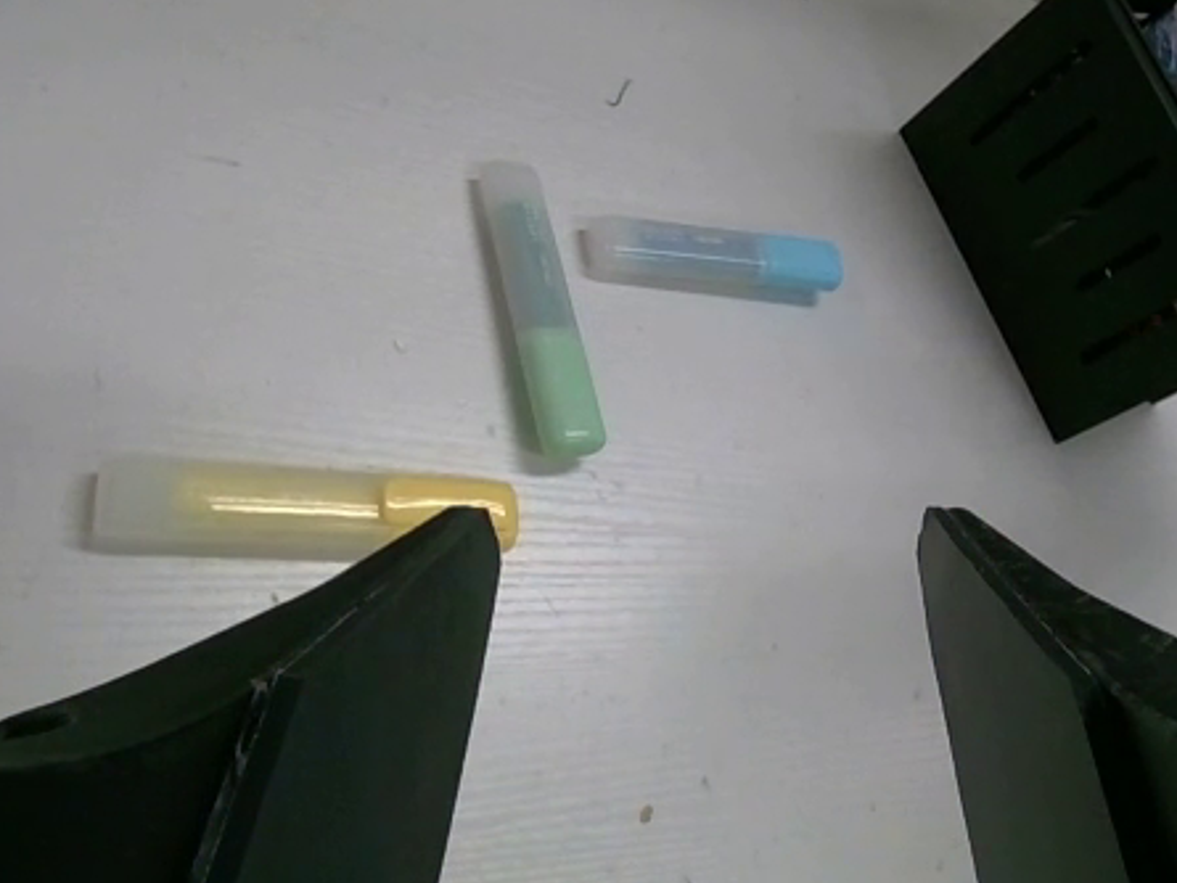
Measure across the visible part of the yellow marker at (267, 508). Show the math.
Physical size ≈ 11.6 cm
Endpoints: (93, 502), (516, 518)
Apparent size = √((516 - 93)² + (518 - 502)²) = 423 px
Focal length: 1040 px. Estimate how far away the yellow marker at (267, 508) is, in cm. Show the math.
Distance from the camera = focal length × physical size / apparent size = 1040 × 11.6 / 423 = 28.5 cm
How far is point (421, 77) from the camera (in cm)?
39.5
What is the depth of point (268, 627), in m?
0.10
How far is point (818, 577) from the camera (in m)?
0.41
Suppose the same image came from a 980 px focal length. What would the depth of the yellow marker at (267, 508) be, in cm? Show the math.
Distance from the camera = focal length × physical size / apparent size = 980 × 11.6 / 423 = 26.9 cm
